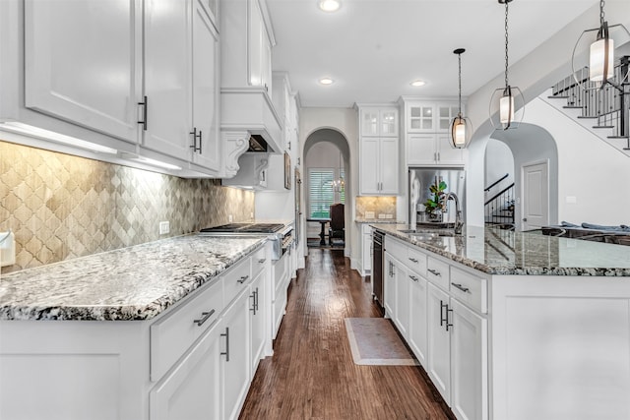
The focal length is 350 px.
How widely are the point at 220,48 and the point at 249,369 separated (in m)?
2.19

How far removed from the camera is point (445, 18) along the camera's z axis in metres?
3.33

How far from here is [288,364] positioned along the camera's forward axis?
253 centimetres

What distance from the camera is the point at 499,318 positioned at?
1381mm

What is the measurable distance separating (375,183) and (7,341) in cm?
552

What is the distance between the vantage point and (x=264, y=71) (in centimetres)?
289

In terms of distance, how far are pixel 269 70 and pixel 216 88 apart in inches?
41.0

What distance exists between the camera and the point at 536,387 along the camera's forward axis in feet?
4.54

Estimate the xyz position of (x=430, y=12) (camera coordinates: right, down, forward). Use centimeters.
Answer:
(108, -184, 323)

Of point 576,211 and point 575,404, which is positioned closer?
point 575,404

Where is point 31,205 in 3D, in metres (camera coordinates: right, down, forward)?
(-1.02, -0.02, 1.24)

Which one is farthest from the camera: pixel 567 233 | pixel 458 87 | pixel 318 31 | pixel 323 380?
pixel 458 87

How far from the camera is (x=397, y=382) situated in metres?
2.27

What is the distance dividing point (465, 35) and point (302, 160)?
3.68 m

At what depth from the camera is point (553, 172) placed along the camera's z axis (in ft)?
21.2

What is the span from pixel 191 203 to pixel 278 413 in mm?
1622

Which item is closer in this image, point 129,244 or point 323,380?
point 129,244

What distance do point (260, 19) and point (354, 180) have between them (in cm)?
373

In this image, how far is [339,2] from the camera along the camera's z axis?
305 centimetres

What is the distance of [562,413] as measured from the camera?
1383mm

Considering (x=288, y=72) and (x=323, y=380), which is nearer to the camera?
(x=323, y=380)

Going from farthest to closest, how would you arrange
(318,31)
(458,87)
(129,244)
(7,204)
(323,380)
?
(458,87) > (318,31) > (323,380) > (129,244) > (7,204)

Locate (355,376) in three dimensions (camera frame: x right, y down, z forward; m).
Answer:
(0.28, 1.13, 2.35)
